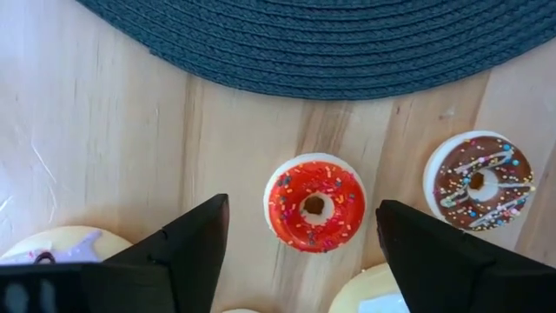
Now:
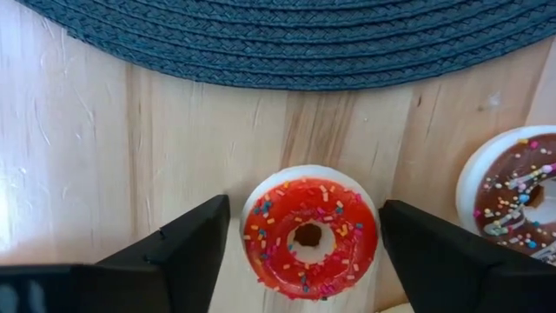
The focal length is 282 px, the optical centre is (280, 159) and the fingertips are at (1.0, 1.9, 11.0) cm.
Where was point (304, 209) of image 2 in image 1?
[313, 182]
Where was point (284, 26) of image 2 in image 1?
[303, 53]
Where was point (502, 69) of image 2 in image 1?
[456, 90]
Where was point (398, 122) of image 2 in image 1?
[382, 125]
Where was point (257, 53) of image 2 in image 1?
[284, 71]
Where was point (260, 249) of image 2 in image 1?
[280, 211]
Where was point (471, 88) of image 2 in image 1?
[434, 102]
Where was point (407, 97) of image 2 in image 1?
[389, 107]
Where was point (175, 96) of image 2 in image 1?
[222, 100]
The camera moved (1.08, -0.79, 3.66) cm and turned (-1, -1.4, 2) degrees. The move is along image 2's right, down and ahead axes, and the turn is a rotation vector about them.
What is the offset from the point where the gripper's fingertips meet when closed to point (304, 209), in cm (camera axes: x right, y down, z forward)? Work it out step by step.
Match in image 1: (313, 182)
Lens distortion: small
Corrected for the turn = (313, 182) rotated by (1, 1.4, -2) degrees = (321, 176)
Disparity in y = 176 - 209 = -33 px
Pixels from centre = 176 - 159 = 17 px
Depth = (focal length * move down - pixels from centre * move ahead) / disparity = (282 * (-0.79) - 17 * 3.66) / (-33) = (-222.78 - 62.22) / (-33) = -285 / (-33) = 8.6 cm
Right of the camera = (x - centre x) * depth / focal length = (304 - 280) * 8.6 / 282 = 0.7 cm
Down from the camera = (y - centre y) * depth / focal length = (209 - 159) * 8.6 / 282 = 1.5 cm
From the fingertips = (right, down, depth) - fingertips = (0.7, 1.5, 8.6) - (1.0, 1.9, 11.0) = (-0.3, -0.4, -2.4) cm
Would closing now pinch that exact spot? maybe
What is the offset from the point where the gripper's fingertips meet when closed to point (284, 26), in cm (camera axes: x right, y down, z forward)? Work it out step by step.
Match in image 1: (303, 53)
Lens distortion: small
Corrected for the turn = (303, 53) rotated by (1, 1.4, -2) degrees = (306, 46)
Disparity in x = 306 - 284 = 22 px
Pixels from centre = 306 - 280 = 26 px
Depth = (focal length * move right - pixels from centre * move ahead) / disparity = (282 * 1.08 - 26 * 3.66) / 22 = (304.56 - 95.16) / 22 = 209.4 / 22 = 9.5 cm
Right of the camera = (x - centre x) * depth / focal length = (284 - 280) * 9.5 / 282 = 0.1 cm
Down from the camera = (y - centre y) * depth / focal length = (26 - 159) * 9.5 / 282 = -4.5 cm
From the fingertips = (right, down, depth) - fingertips = (0.1, -4.5, 9.5) - (1.0, 1.9, 11.0) = (-0.9, -6.4, -1.5) cm
Would closing now pinch that exact spot? no
